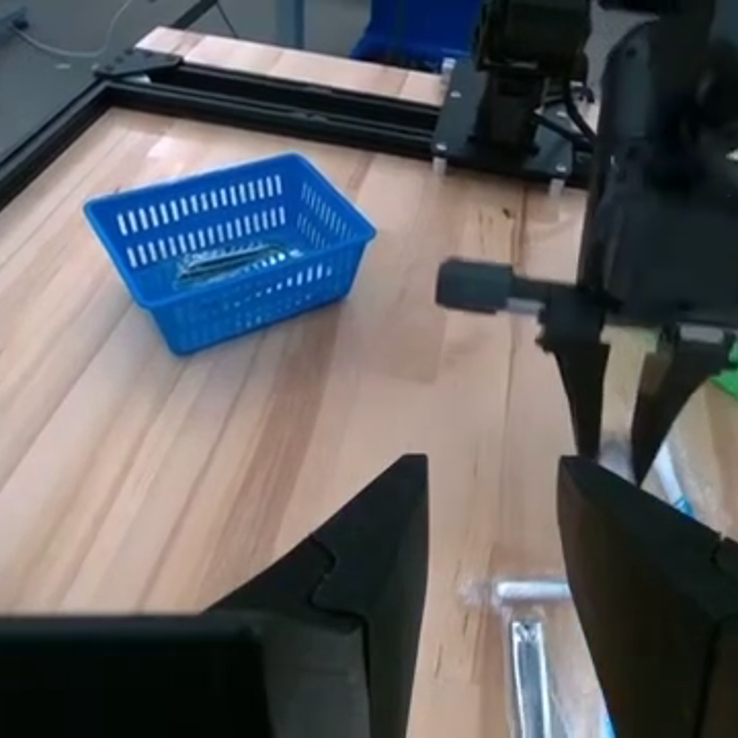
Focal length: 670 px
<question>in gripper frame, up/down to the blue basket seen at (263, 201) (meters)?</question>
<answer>Up: 0.009 m.</answer>
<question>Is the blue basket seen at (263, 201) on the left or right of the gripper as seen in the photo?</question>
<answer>Left.</answer>
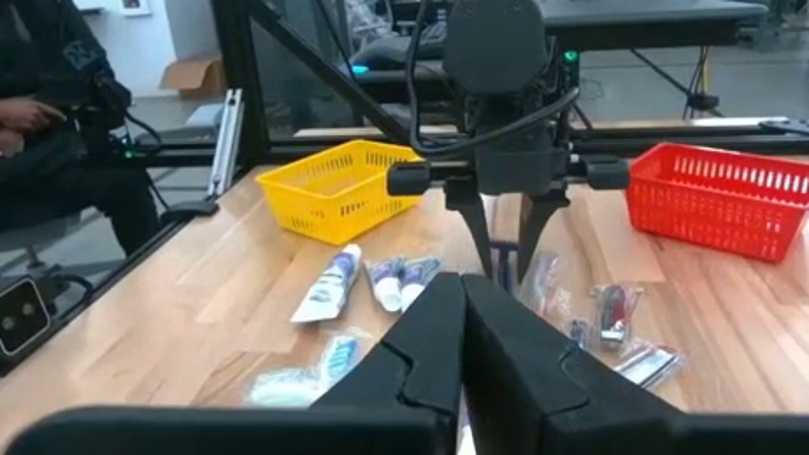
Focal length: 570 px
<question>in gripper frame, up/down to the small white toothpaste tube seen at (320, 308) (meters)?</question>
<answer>Down: 0.167 m.</answer>
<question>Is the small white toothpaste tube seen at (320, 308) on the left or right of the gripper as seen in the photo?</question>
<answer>Left.</answer>
